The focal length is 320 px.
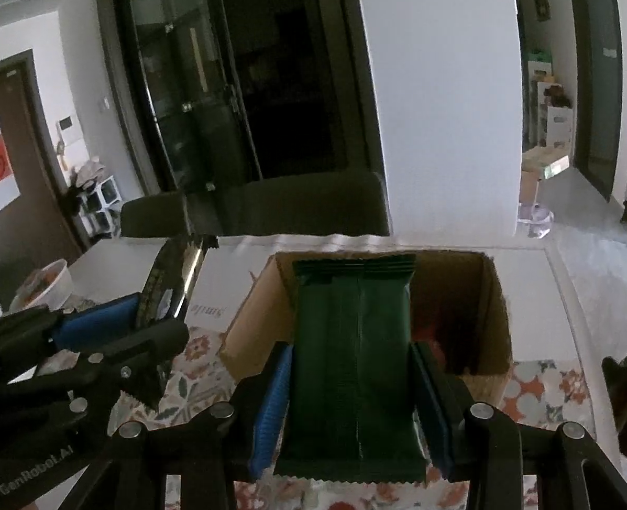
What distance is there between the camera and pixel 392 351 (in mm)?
108

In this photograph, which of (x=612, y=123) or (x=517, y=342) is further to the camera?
(x=612, y=123)

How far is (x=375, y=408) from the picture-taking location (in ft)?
0.319

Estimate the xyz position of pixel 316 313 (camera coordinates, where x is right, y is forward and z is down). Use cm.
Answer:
(0.1, 12.2, 2.2)

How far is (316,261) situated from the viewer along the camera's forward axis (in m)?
0.136

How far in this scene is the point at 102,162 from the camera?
190.1cm

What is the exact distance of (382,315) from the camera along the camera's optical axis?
0.385ft

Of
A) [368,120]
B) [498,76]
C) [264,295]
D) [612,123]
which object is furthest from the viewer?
[612,123]

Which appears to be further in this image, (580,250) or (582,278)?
(580,250)

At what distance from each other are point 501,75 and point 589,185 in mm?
2072

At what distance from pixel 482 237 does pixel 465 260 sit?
32.3 cm

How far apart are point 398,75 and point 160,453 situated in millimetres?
1320

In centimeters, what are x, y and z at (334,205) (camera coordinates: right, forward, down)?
(4.5, 69.6, -10.7)

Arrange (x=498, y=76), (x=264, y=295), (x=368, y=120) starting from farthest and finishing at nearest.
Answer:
(x=368, y=120) > (x=498, y=76) > (x=264, y=295)

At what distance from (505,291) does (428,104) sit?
3.145 feet

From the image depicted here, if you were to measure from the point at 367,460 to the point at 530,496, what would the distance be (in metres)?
0.271

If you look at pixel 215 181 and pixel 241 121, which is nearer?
pixel 241 121

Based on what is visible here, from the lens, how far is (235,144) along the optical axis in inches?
65.23

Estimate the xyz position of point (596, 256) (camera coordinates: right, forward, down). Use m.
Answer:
(1.660, 1.363, -0.005)

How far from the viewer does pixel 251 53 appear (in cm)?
136.2

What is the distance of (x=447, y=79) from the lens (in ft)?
3.384

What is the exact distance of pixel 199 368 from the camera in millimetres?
447

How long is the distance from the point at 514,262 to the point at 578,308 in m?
0.148
